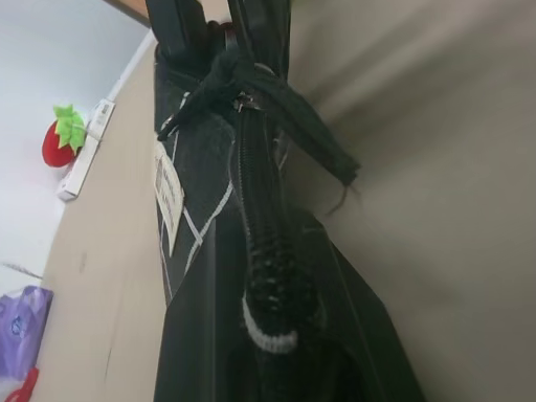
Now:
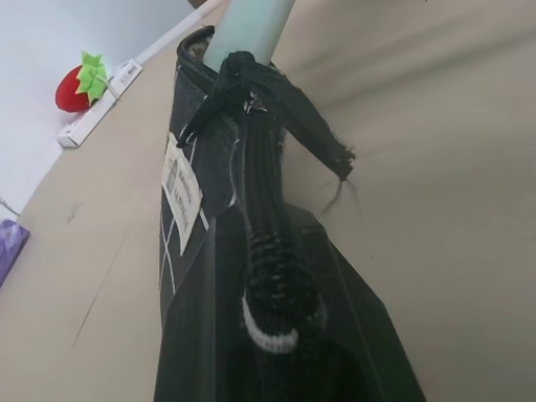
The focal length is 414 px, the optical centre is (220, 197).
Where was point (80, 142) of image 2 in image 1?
[77, 193]
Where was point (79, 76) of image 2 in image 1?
[57, 131]
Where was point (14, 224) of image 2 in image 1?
[35, 288]
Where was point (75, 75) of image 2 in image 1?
[54, 131]
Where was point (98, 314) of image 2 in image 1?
[123, 353]
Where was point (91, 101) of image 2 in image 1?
[75, 150]
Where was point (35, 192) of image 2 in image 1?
[49, 251]
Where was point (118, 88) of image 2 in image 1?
[97, 130]
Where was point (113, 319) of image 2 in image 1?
[136, 354]
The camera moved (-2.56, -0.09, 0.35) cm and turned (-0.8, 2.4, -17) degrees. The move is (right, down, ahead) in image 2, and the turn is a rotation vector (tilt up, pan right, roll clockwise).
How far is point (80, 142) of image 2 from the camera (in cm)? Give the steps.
Match in image 1: (77, 193)
Lens distortion: small
Without the rotation = (77, 193) rotated by (0.8, -2.4, 17) degrees = (66, 142)
Shift in x = 66 - 80 = -14 px
Pixels from centre = 66 - 220 = -154 px
Depth = (focal length * move right - pixels from centre * move ahead) / shift = (414 * (-2.56) - (-154) * 0.35) / (-14) = (-1059.84 - (-53.9)) / (-14) = -1005.94 / (-14) = 71.9 cm
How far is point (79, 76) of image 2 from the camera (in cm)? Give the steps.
Match in image 1: (57, 131)
Lens distortion: small
Without the rotation = (57, 131) rotated by (0.8, -2.4, 17) degrees = (64, 76)
Shift in x = 64 - 79 = -15 px
Pixels from centre = 64 - 220 = -156 px
Depth = (focal length * move right - pixels from centre * move ahead) / shift = (414 * (-2.56) - (-156) * 0.35) / (-15) = (-1059.84 - (-54.6)) / (-15) = -1005.24 / (-15) = 67.0 cm
